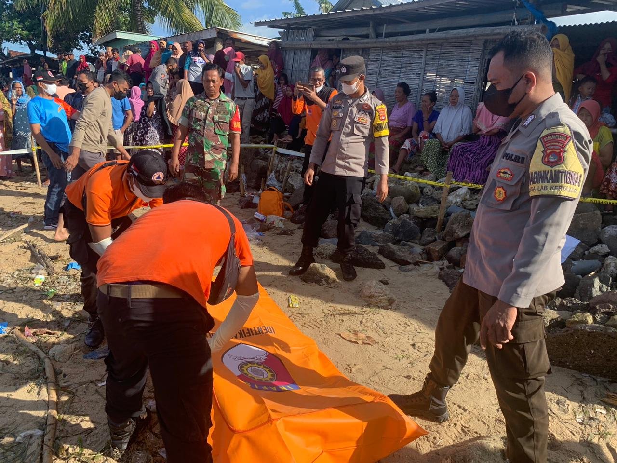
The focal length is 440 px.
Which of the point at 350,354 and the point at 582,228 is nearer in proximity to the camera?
the point at 350,354

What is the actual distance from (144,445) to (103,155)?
12.7 feet

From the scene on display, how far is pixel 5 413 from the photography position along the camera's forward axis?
255cm

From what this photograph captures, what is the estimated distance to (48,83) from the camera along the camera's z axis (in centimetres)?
585

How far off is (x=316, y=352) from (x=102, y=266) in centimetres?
140

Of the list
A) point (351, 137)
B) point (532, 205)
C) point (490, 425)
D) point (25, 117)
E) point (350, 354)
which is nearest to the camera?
point (532, 205)

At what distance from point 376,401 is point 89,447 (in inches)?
60.0

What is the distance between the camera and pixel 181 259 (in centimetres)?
173

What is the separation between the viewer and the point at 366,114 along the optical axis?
414 centimetres

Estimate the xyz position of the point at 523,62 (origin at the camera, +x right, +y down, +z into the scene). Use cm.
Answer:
(86, -67, 175)

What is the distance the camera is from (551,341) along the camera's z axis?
325 centimetres

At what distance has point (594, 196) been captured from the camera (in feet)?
18.7

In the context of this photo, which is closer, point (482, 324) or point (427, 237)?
point (482, 324)

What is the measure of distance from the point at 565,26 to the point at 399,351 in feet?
19.1

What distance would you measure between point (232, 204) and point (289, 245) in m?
2.25

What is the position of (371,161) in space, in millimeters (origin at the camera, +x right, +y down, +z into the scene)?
(1100, -1218, 7688)

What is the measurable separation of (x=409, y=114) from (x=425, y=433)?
630cm

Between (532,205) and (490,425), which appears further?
(490,425)

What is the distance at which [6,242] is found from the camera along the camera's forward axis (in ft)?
17.3

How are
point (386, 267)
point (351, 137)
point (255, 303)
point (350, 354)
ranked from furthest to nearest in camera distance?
point (386, 267)
point (351, 137)
point (350, 354)
point (255, 303)

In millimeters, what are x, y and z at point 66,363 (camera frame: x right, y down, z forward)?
(-1682, 920, 3059)

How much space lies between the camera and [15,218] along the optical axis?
20.6ft

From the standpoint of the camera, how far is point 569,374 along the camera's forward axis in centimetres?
319
